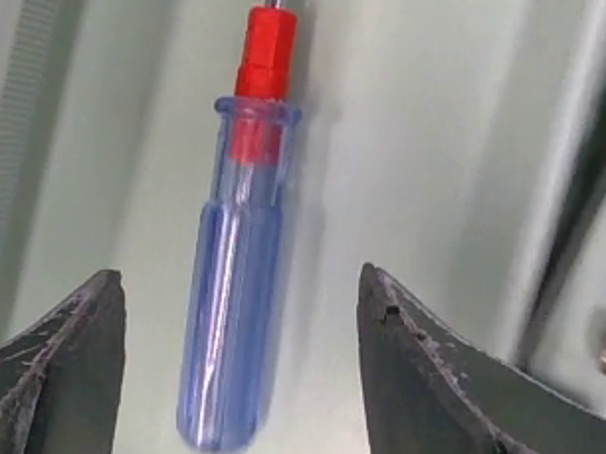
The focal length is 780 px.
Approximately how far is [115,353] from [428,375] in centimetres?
5.9

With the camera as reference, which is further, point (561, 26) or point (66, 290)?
point (66, 290)

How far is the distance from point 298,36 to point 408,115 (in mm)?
38

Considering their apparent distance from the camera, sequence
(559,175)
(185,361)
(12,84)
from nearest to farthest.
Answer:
(559,175) → (12,84) → (185,361)

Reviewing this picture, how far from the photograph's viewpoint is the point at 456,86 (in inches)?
7.86

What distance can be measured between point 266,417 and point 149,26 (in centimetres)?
11.8

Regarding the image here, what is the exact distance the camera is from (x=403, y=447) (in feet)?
0.349

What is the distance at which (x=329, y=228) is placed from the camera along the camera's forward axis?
211 millimetres

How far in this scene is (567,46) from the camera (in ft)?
0.618

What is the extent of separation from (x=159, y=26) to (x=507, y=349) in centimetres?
13.5

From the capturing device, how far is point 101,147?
23.5cm

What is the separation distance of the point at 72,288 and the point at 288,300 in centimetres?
7.3

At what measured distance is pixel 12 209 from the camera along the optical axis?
0.794 feet

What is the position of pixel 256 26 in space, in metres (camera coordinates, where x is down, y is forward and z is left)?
(-0.052, 0.200, 0.012)

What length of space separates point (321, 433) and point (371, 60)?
0.101 meters

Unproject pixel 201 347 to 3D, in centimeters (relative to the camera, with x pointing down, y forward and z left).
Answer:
(3.2, 21.0, 2.8)

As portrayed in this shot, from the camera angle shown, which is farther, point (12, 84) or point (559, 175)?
point (12, 84)

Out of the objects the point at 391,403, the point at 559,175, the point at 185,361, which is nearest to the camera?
the point at 391,403

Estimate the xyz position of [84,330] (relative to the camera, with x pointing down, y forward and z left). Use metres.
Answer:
(0.015, 0.110, 0.031)

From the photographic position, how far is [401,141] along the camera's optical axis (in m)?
0.204

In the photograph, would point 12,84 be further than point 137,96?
No

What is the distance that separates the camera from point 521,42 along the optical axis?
0.195 m

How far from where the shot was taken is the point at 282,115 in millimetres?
201
